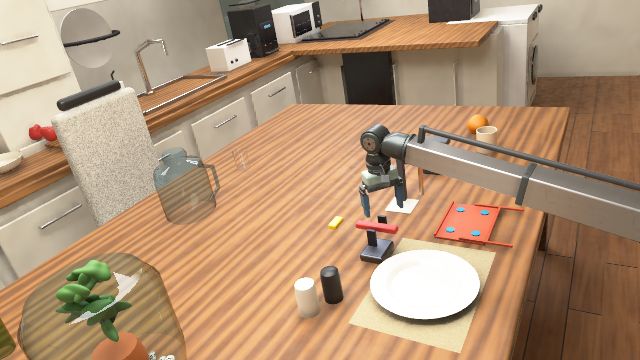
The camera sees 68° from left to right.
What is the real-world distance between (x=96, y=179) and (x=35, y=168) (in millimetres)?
424

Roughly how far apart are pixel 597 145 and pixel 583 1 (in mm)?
2011

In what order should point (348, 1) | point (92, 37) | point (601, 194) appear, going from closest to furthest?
point (601, 194) → point (92, 37) → point (348, 1)

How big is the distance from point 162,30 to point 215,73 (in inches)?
52.48

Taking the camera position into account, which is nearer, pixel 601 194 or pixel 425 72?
pixel 601 194

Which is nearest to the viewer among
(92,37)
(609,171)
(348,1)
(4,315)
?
(4,315)

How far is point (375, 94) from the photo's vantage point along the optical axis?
455.1 cm

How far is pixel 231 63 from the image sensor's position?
3.928m

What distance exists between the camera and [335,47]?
414.2 centimetres

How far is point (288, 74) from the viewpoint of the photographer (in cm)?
435.2

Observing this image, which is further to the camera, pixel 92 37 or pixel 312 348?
pixel 92 37

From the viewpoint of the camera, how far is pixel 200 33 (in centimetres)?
535.0

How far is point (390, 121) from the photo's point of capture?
255.7 centimetres

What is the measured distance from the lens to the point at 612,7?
471.1cm

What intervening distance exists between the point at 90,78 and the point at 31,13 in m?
1.635

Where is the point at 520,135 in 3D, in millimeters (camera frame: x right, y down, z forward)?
(903, -200, 2132)

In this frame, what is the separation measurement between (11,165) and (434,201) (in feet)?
7.198

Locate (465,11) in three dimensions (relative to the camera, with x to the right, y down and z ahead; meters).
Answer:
(1.306, -1.513, 4.250)

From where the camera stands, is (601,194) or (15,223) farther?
(15,223)

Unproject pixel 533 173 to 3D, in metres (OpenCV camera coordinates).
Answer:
(0.485, -0.015, 1.075)

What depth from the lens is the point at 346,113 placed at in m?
2.795

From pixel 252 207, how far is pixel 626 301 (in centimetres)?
178.5

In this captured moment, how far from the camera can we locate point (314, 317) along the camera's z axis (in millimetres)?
1295
